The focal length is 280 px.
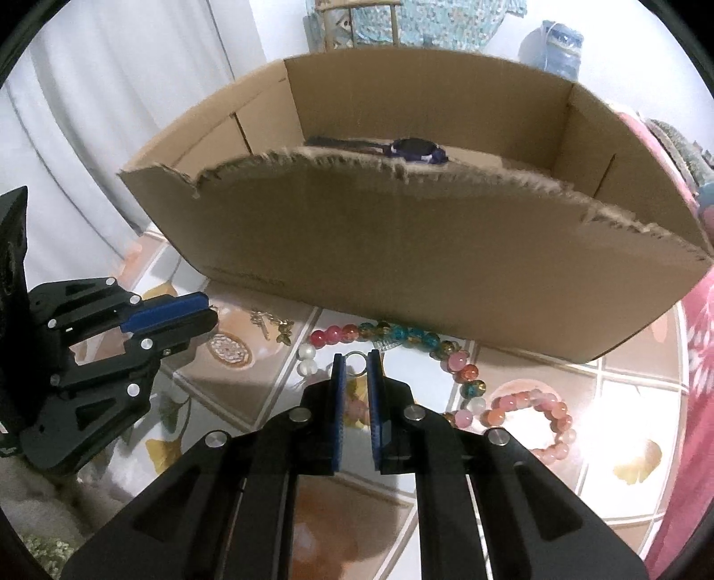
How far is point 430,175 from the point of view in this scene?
6.2 cm

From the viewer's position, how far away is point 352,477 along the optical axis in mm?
118

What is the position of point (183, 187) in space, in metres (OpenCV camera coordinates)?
(-0.071, -0.046, 0.091)

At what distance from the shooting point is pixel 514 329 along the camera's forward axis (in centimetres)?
11.7

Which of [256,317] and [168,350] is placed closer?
[168,350]

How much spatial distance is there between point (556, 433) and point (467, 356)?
7.1 cm

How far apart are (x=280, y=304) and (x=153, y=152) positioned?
133mm

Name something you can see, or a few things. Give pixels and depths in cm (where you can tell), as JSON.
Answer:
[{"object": "small silver ring", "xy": [356, 358]}, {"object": "multicoloured glass-bead necklace", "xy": [402, 333]}, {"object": "torn-edged brown cardboard box", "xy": [402, 250], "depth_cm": 9.4}, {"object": "pink bead bracelet", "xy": [533, 417]}, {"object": "tile-patterned tablecloth", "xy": [625, 393]}]

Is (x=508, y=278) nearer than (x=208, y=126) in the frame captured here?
Yes

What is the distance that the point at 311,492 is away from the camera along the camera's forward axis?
11.5cm

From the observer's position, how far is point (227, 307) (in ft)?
0.586

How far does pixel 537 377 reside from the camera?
126mm

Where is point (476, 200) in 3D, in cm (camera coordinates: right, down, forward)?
(3.1, -2.6, 6.4)

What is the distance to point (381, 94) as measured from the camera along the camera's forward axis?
217 millimetres

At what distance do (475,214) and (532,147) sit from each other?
233 mm

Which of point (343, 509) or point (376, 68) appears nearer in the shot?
point (343, 509)

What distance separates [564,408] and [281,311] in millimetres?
178

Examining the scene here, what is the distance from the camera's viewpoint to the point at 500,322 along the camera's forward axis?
116mm
